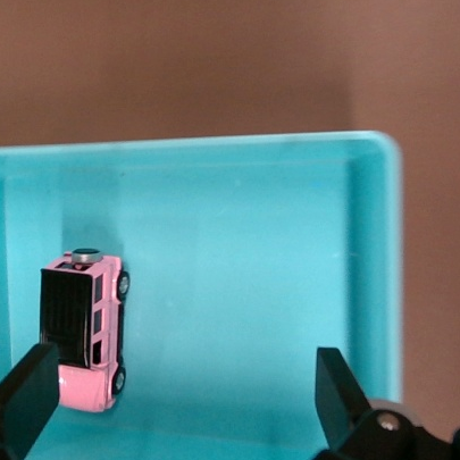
The jeep at (85, 328) is on the left or the right of the end effector?
[A] left
[B] right
Answer:
A
The jeep at (85, 328) — how far ahead of the fingertips along the approach axis?
[A] 5.2 inches
[B] 11.0 inches
Answer:
A
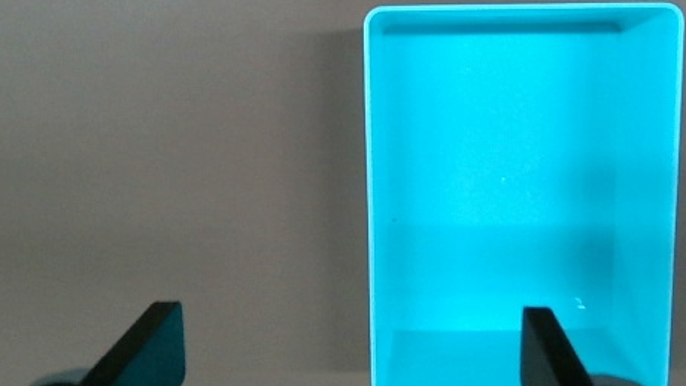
The bin at (668, 195) is on the left or the right of the end effector?
[A] left
[B] right
Answer:
B
The bin at (668, 195) — how far ahead of the fingertips along the approach axis?
[A] 98.8 inches
[B] 47.7 inches
[C] 23.0 inches
[D] 11.1 inches
Answer:
D
